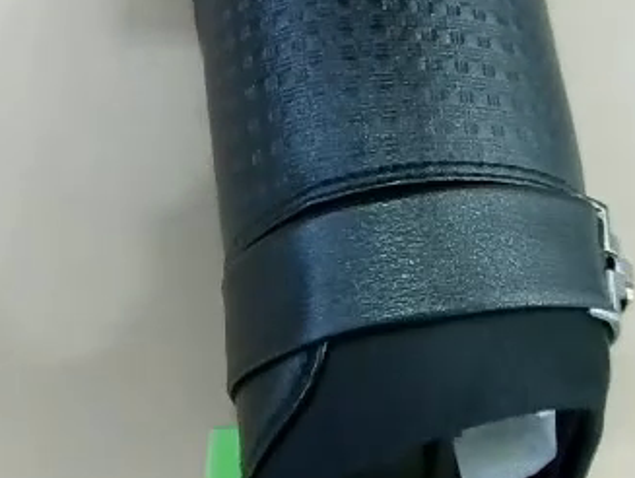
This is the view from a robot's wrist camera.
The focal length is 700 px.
From the camera, how far is the surface at (566, 76)? A rough figure will do.
The depth is 8 inches.
Say the depth of the surface at (509, 49). A rough figure will do.
About 5 inches from the camera.
Not the pixel distance, the real one: how far is the surface at (334, 269) from the surface at (509, 49)? A rough figure will do.
approx 2 inches
